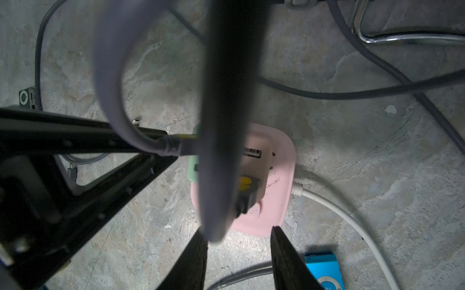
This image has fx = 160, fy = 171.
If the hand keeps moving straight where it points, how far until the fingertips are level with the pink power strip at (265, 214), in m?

About 0.044 metres.

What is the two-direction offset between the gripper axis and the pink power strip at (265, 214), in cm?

Right by 2.6 centimetres, down by 3.4 centimetres.

